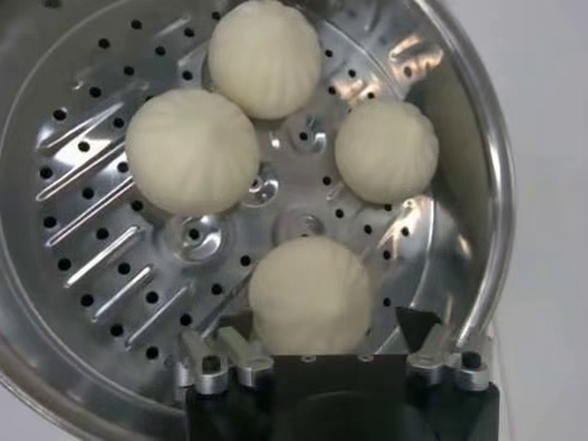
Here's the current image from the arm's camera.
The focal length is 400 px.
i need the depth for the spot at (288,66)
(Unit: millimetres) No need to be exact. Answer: ~237 millimetres
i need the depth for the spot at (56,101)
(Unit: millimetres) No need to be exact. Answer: ~237 millimetres
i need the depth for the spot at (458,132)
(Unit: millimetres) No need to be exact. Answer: ~263 millimetres
